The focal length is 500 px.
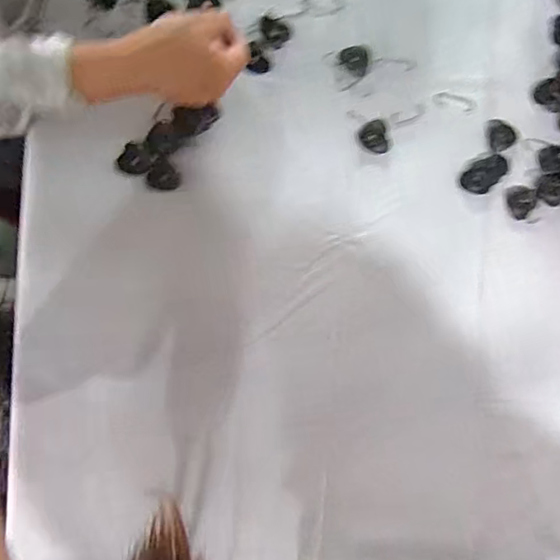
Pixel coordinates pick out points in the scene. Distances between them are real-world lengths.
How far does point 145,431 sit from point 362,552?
25.0 centimetres

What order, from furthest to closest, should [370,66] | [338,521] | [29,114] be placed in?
[370,66] → [338,521] → [29,114]

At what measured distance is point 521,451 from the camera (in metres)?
0.528

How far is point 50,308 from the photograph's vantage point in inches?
20.59

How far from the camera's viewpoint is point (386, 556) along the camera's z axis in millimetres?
494

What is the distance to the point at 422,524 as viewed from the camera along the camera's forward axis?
50.3cm

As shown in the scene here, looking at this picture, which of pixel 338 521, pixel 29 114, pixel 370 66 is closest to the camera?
pixel 29 114

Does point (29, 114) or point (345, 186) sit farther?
point (345, 186)

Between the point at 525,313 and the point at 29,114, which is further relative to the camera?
the point at 525,313

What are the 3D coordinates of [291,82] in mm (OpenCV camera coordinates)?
(13, -214, 551)

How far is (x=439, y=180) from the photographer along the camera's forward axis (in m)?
0.544

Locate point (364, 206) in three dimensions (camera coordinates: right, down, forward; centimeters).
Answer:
(9.1, -7.8, 53.9)

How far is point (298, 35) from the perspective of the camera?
55.9 cm

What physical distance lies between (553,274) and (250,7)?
44.1cm

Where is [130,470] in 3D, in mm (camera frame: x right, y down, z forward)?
(-152, 194, 511)

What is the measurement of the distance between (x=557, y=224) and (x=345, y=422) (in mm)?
313

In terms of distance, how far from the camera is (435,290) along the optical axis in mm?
540

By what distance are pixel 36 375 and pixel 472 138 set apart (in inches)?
20.68

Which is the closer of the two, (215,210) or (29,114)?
(29,114)

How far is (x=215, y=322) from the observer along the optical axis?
527mm

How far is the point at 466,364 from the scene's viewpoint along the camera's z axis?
53.4cm

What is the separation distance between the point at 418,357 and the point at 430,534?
0.179 metres

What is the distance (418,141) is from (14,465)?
0.542m
